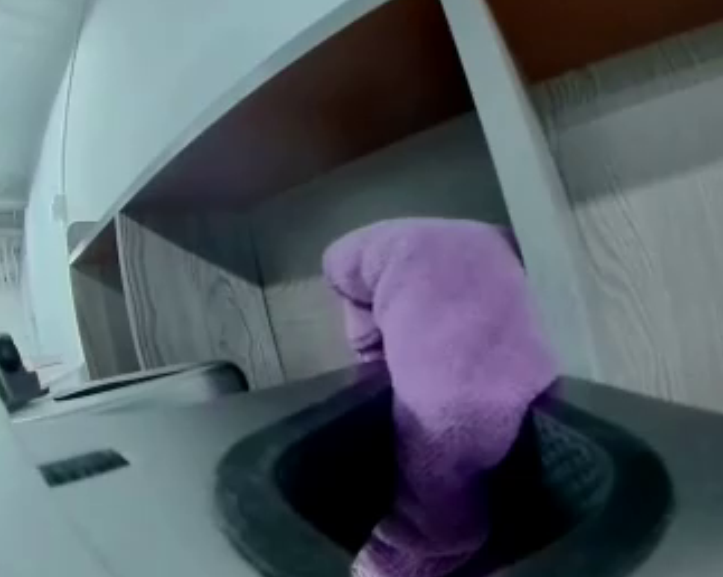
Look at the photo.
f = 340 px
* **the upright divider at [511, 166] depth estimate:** 8.0 centimetres
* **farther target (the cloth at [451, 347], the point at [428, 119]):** The point at [428, 119]
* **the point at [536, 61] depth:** 14.1 centimetres
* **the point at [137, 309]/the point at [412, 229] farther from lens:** The point at [137, 309]
